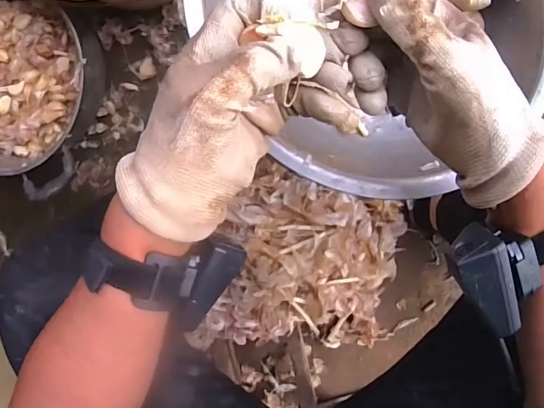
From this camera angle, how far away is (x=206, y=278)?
0.307m

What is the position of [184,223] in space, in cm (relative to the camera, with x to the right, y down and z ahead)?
(-4.7, 1.0, 25.1)

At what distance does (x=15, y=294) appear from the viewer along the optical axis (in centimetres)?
29.6

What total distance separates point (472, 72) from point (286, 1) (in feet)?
0.344

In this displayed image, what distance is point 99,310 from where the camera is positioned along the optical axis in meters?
0.259

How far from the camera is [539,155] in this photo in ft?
0.719

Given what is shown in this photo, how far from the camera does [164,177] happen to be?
236 millimetres

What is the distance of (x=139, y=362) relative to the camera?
0.279 meters

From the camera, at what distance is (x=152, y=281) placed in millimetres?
266

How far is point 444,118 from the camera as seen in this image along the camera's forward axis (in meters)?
0.234

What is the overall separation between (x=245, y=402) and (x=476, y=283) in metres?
0.274

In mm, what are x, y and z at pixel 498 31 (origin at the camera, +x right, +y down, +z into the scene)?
(220, -153, 384)

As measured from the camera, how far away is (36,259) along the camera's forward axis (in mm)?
314

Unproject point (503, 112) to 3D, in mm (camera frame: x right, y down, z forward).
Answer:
(120, -43, 215)

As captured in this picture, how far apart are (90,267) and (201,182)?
0.085 m
